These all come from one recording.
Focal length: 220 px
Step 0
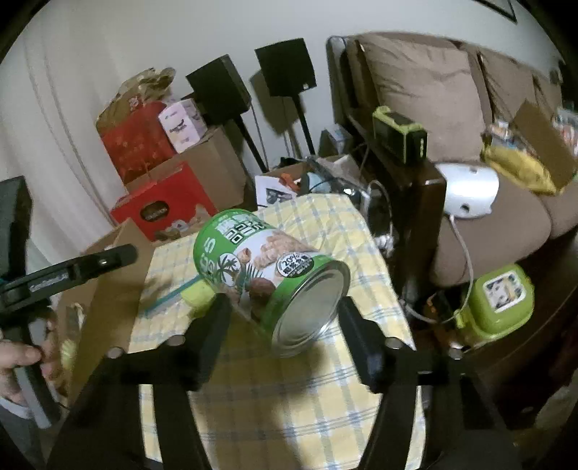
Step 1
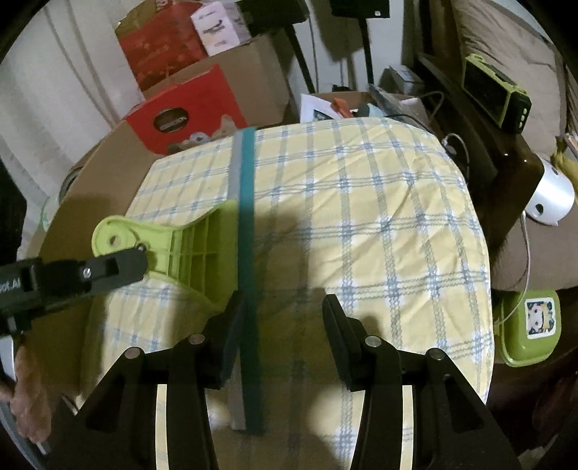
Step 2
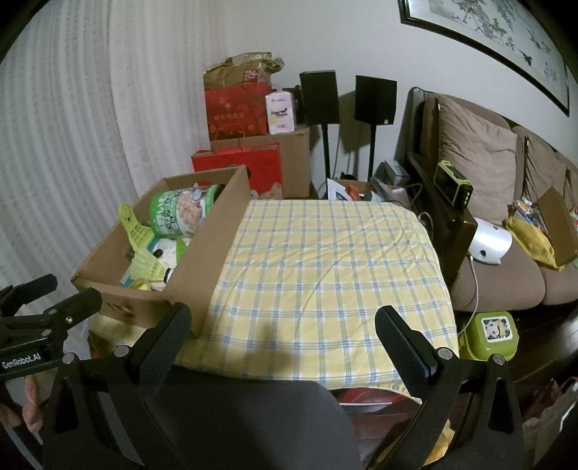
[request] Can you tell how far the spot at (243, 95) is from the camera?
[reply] 65.5cm
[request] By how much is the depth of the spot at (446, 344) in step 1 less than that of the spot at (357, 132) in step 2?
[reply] 92.6cm
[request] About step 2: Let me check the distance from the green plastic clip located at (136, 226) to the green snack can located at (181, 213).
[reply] 11.3cm
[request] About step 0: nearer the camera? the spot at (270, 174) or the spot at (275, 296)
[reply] The spot at (275, 296)
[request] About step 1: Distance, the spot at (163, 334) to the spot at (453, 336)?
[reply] 20.5cm
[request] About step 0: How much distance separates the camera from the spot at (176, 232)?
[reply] 69.0cm
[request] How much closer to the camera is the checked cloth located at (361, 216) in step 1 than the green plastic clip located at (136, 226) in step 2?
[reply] 21.4cm
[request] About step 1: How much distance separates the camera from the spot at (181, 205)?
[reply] 21.8cm
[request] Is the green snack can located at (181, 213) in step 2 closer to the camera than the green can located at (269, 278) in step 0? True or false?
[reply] False
